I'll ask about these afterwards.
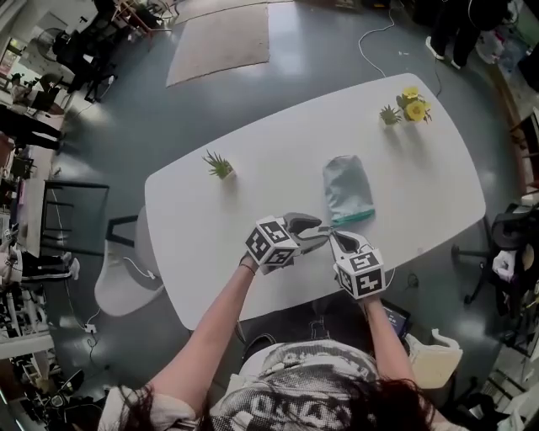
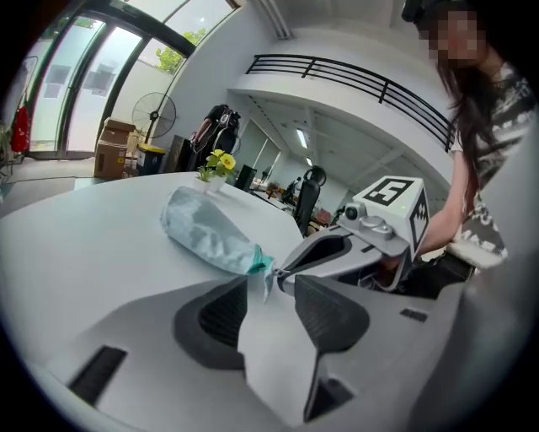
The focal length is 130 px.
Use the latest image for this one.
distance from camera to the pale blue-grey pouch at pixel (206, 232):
7.3 inches
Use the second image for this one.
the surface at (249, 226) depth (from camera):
14.4 inches
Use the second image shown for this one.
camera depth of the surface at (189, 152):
76.0 inches
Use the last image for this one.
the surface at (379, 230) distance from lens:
4.3 inches
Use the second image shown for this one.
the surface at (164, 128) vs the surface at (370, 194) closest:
the surface at (370, 194)
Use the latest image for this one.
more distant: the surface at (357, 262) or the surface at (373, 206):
the surface at (373, 206)
